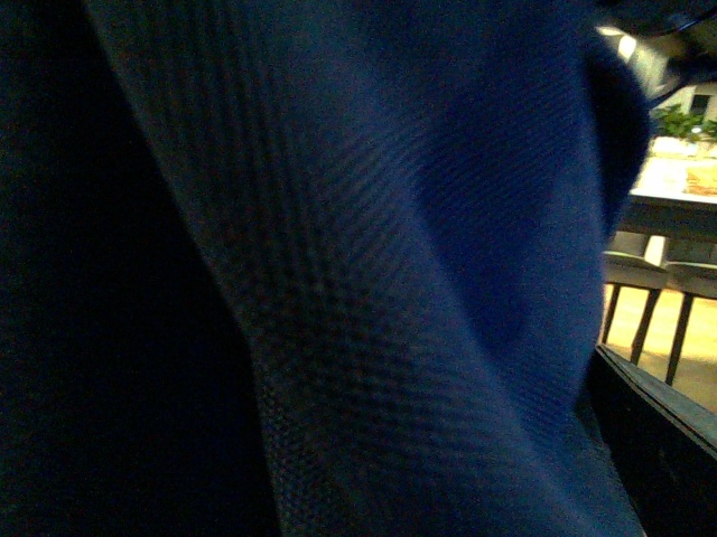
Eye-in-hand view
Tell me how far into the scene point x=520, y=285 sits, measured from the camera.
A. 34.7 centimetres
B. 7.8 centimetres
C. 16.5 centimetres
B. 7.8 centimetres
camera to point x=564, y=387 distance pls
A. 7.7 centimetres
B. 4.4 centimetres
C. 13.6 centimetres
A. 7.7 centimetres
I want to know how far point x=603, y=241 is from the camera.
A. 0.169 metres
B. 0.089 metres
B. 0.089 metres
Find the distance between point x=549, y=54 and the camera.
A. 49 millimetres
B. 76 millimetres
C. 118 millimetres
B. 76 millimetres
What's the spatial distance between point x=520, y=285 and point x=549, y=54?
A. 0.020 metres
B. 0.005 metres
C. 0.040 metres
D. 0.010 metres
C. 0.040 metres
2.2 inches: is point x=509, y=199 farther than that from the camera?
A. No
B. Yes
B. Yes
